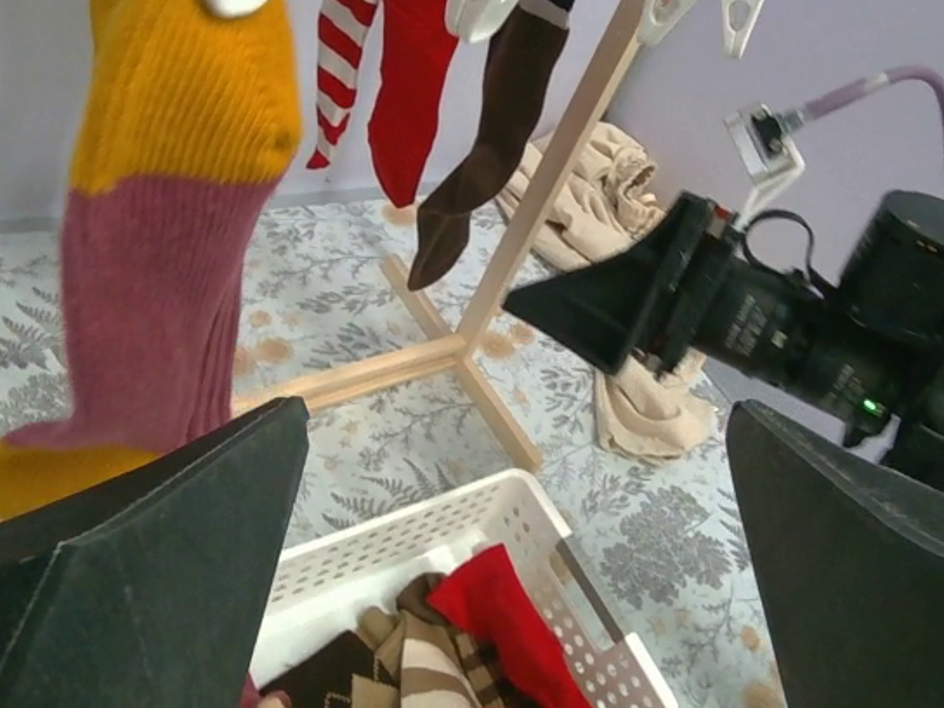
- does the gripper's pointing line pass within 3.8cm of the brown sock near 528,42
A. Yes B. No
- B
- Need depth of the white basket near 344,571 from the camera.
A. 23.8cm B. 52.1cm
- B
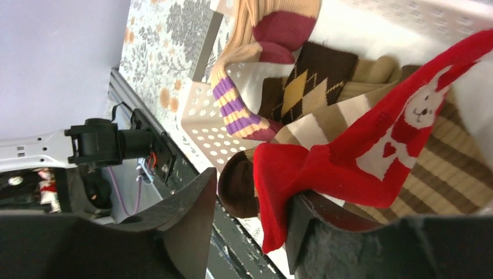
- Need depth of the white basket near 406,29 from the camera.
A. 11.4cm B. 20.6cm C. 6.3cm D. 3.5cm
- B
